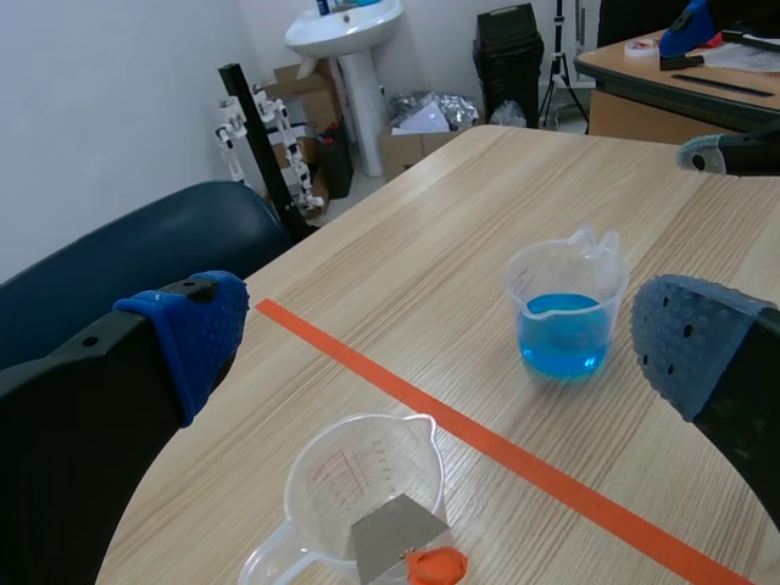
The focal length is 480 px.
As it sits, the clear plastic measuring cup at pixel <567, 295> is 8.4 centimetres tall.
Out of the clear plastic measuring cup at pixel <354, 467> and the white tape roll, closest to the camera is the clear plastic measuring cup.
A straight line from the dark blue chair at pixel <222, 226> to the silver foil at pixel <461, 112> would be 187.0 centimetres long.
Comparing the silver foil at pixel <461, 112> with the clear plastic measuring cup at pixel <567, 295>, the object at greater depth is the silver foil.
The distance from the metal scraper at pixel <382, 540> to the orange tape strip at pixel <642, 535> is 16.7 centimetres.
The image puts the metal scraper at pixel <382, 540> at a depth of 25.2 centimetres.
